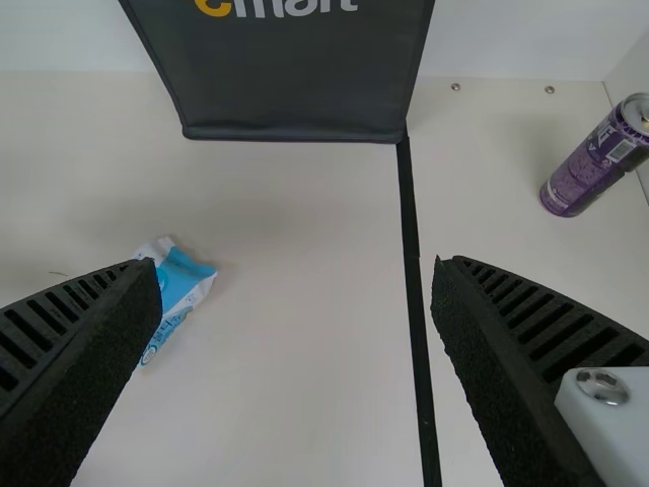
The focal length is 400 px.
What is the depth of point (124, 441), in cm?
38.2
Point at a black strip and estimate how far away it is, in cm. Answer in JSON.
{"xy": [407, 185], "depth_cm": 51.4}
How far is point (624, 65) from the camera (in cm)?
56.2
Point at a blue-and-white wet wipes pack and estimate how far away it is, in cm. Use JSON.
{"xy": [186, 279], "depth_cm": 40.9}
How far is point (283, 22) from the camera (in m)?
0.387
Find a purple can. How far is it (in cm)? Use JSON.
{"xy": [616, 147], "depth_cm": 38.5}
